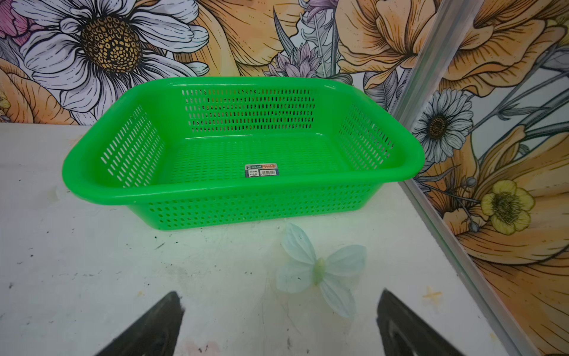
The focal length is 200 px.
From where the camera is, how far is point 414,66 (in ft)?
1.252

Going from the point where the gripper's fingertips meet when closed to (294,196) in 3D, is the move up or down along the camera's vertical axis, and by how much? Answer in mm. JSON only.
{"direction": "up", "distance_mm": 41}

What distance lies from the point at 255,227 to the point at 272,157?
0.139 metres

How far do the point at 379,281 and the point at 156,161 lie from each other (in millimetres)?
339

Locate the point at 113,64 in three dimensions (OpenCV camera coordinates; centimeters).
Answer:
(-30.5, -21.2, 36.6)

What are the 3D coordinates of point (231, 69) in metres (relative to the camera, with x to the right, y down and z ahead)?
(-0.091, -0.209, 0.378)

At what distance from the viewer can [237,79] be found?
35.1 centimetres

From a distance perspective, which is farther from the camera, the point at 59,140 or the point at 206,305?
the point at 59,140

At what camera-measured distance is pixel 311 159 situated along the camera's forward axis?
1.175 feet

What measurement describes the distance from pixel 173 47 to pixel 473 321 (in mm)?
547

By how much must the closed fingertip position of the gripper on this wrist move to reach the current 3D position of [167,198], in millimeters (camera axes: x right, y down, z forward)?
(-91, -42, 71)

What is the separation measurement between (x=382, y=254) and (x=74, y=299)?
1.091 feet

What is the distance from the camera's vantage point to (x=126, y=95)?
0.918 feet

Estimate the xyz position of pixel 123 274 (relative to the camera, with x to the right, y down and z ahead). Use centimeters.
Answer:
(-16.6, 8.6, 21.2)

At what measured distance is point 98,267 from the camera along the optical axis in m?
0.215

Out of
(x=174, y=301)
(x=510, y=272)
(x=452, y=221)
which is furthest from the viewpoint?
(x=452, y=221)

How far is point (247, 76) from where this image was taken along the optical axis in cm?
35.5

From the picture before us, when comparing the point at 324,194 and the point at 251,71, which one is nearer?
the point at 324,194

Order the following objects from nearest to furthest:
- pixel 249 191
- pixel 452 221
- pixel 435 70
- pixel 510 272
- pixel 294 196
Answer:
1. pixel 249 191
2. pixel 294 196
3. pixel 510 272
4. pixel 452 221
5. pixel 435 70

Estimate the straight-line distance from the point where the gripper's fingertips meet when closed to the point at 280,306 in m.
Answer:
0.122

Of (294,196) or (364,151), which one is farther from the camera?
(364,151)

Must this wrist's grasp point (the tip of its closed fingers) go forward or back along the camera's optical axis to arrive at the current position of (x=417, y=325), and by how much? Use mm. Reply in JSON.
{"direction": "back", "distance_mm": 25}

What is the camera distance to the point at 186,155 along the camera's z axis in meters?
0.346

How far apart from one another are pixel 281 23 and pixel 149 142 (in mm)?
280

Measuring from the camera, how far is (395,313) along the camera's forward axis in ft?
0.256

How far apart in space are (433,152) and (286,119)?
0.285 m

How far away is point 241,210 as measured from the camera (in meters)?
0.229
